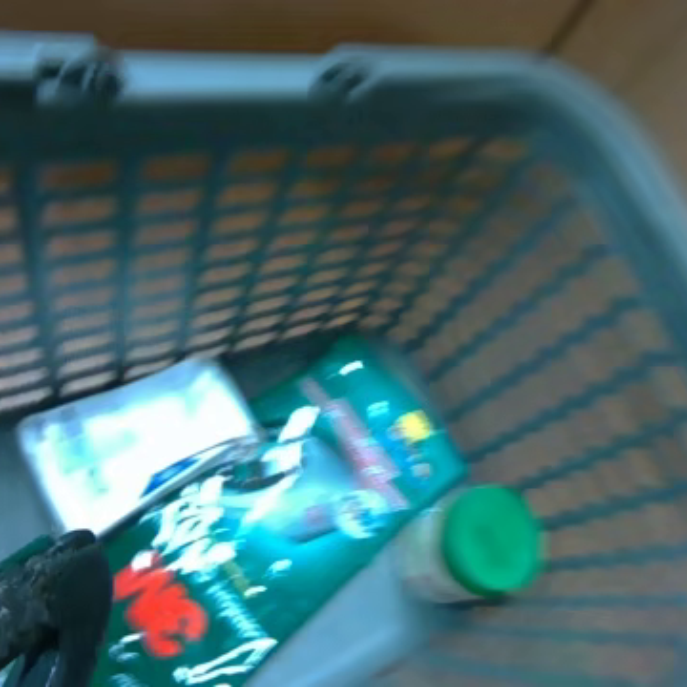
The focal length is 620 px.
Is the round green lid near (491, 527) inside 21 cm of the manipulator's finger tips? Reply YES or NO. NO.
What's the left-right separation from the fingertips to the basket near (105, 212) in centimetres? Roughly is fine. Just about 14 cm to the left.
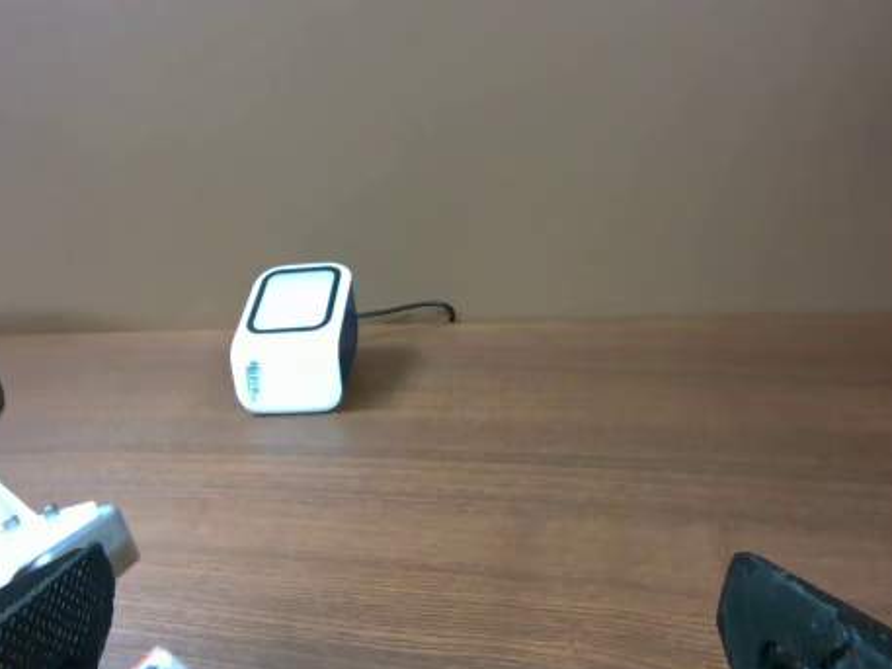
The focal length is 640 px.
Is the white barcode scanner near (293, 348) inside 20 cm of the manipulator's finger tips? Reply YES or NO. NO.
